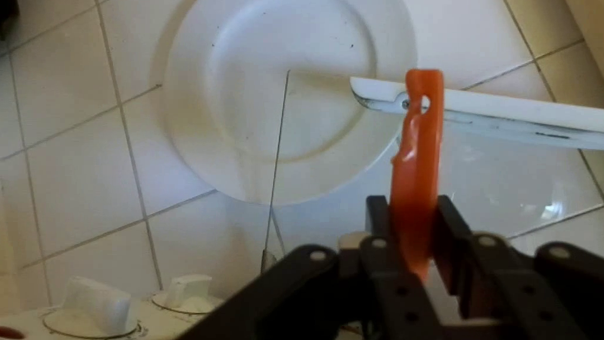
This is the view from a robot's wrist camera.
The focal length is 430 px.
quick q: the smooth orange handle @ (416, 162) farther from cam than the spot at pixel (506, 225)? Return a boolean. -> False
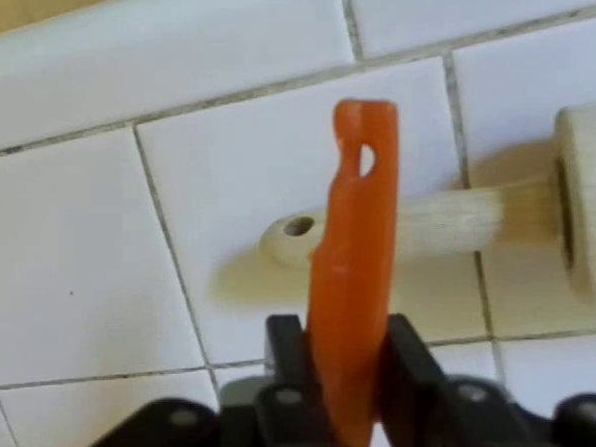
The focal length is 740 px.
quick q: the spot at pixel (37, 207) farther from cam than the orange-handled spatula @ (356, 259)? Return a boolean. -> True
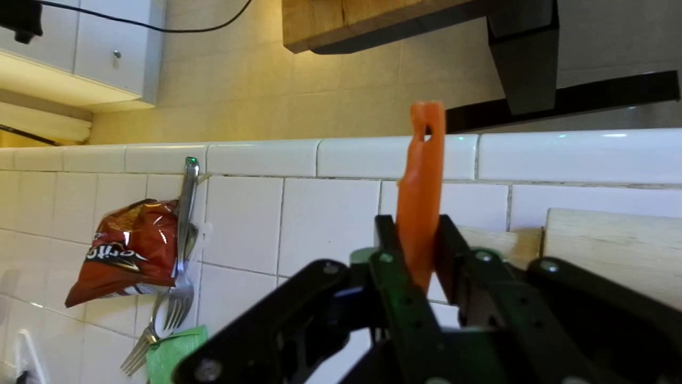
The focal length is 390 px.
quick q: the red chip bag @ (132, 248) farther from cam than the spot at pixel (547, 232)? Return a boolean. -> True
